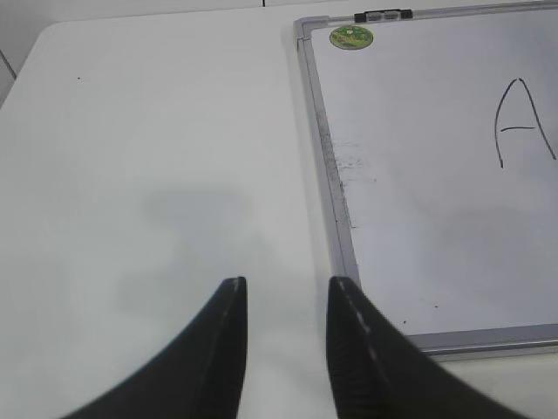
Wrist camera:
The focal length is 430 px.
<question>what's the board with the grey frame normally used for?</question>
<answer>it looks like a whiteboard, which is normally used for writing or drawing with dry-erase markers and wiping clean.</answer>
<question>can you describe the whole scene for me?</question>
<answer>a pale, mostly empty table fills a lot of the view, with a grey-framed whiteboard lying on the right side. the board has a green oval sticker near its top corner and a dark letter a drawn on it. two dark gripper fingers poke in from the bottom edge.</answer>
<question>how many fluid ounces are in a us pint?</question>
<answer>there are 16 us fluid ounces in a us pint.</answer>
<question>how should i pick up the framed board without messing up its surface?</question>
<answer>hold it by the frame at the edges with a steady grip, and keep anything rough off the writing surface.</answer>
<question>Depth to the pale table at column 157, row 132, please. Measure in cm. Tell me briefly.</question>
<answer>That's 45.4 cm.</answer>
